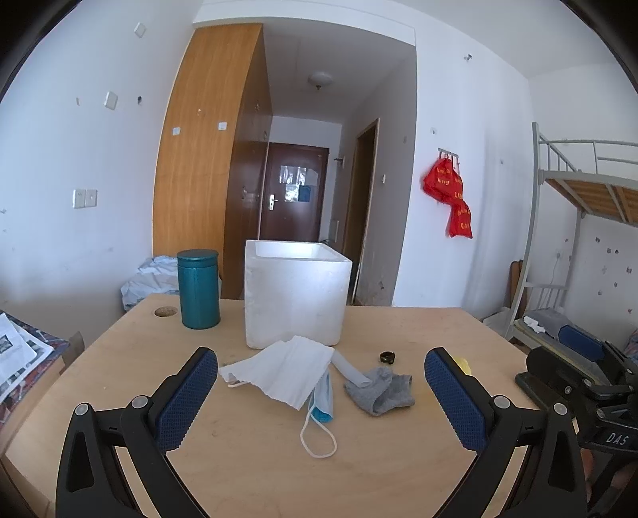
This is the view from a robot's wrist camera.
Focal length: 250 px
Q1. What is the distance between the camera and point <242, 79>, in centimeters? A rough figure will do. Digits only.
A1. 125

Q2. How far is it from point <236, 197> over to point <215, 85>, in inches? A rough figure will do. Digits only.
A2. 37

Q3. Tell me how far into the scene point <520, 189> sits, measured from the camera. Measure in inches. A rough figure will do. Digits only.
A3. 67

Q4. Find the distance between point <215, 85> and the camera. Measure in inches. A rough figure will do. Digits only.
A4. 49

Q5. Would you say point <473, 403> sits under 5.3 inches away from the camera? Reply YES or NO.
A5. YES

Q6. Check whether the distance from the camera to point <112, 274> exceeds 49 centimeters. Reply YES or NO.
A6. YES

